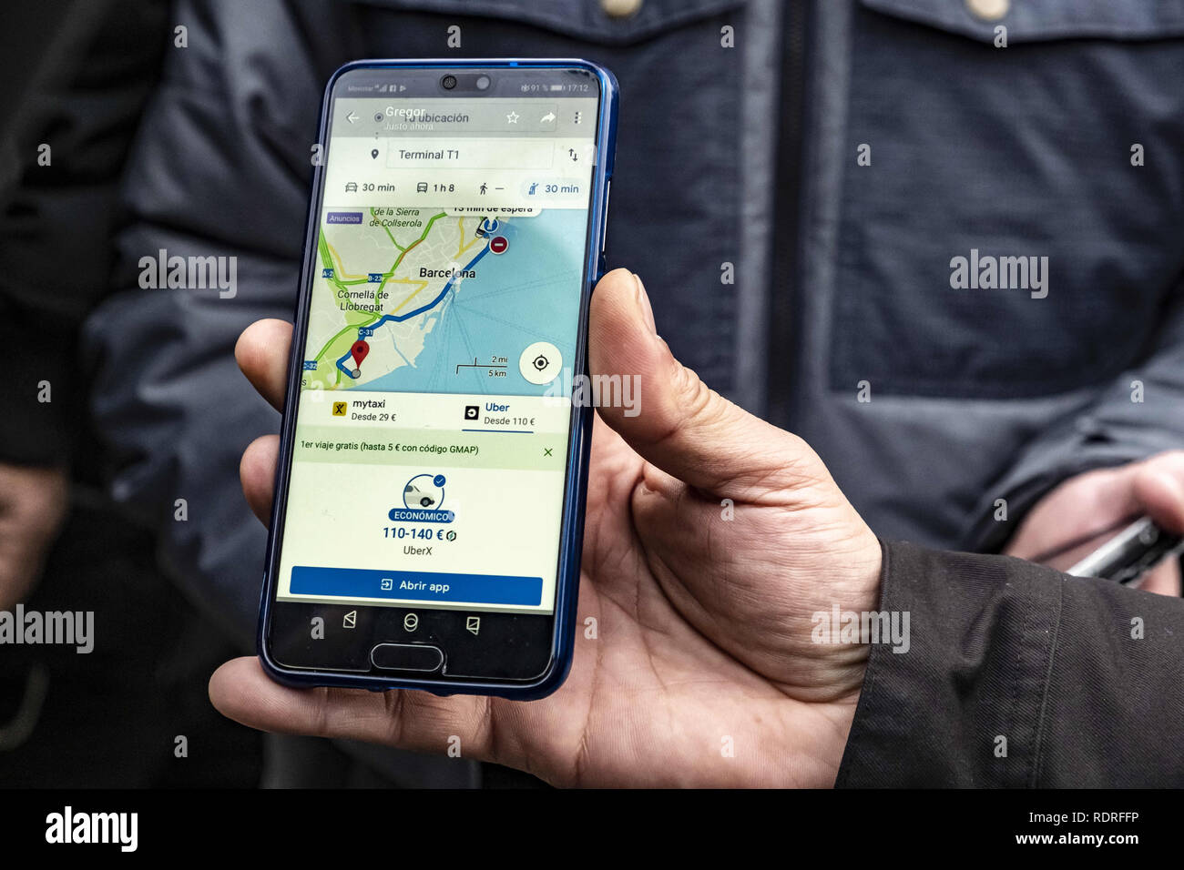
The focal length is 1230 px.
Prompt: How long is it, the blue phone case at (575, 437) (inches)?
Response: 5.8

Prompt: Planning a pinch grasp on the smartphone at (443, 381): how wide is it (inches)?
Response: 2.9

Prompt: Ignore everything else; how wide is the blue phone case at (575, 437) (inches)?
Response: 2.8

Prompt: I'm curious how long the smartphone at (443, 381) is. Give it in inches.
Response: 5.9

